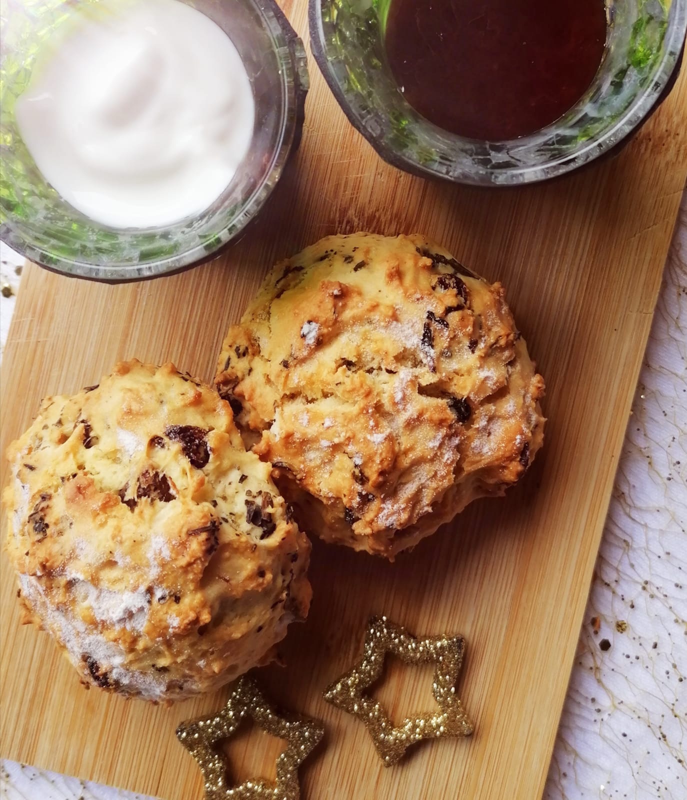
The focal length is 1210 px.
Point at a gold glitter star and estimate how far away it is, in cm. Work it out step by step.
Position in the image: (409, 655)
Edge pixels: (365, 638), (441, 735)
Apparent size = sqrt((441 - 365)**2 + (735 - 638)**2) = 123 px
Real size ~ 2.7 cm
Depth = focal length * real size / apparent size = 1210 * 2.7 / 123 = 26.6 cm
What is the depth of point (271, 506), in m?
0.230
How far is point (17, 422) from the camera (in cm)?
27.3
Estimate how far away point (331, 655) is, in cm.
26.9
